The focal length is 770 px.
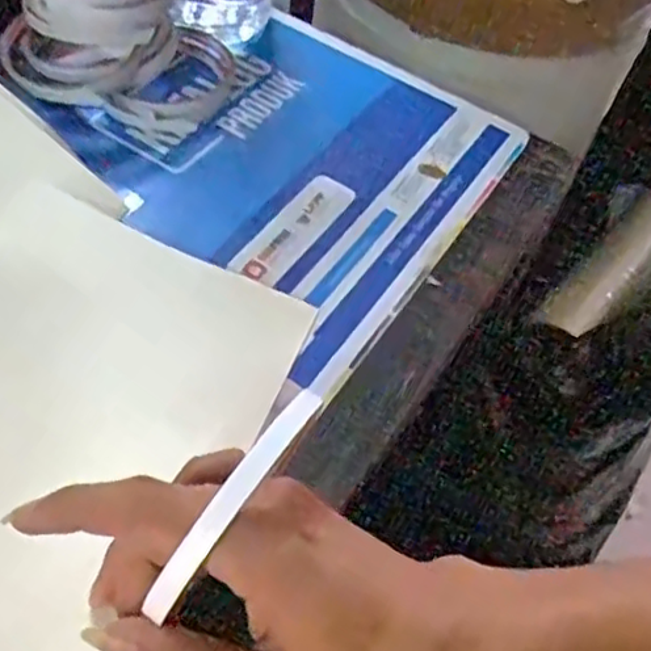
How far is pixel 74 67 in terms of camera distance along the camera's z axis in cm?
45.6

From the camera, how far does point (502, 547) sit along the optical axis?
33.28 inches

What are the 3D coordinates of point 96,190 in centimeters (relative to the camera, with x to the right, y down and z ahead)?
(-12.3, -7.2, 40.9)

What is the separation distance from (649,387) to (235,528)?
2.088ft

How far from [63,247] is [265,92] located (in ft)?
0.611

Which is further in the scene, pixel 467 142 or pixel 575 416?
pixel 575 416

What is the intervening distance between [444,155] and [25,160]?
249mm

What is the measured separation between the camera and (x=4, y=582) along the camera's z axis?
1.002 ft

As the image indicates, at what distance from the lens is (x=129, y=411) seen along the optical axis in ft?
1.193

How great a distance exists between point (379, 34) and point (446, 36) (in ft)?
0.216

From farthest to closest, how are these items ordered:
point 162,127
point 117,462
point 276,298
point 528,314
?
point 528,314, point 162,127, point 276,298, point 117,462

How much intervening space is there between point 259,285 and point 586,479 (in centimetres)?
56.5

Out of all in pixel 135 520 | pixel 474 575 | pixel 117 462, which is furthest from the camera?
pixel 117 462

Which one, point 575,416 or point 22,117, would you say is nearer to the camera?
point 22,117

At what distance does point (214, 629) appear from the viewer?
0.864 feet

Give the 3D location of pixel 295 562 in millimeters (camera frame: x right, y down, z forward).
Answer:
(-10, 77, 254)

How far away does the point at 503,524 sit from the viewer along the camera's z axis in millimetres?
843

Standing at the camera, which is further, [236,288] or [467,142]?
[467,142]

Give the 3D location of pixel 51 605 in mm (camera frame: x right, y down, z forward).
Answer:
(-107, 109, 302)

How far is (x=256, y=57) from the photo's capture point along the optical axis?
521 mm

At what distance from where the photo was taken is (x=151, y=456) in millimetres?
358

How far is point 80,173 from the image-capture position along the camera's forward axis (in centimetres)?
40.9

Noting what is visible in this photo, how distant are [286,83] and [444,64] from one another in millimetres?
171
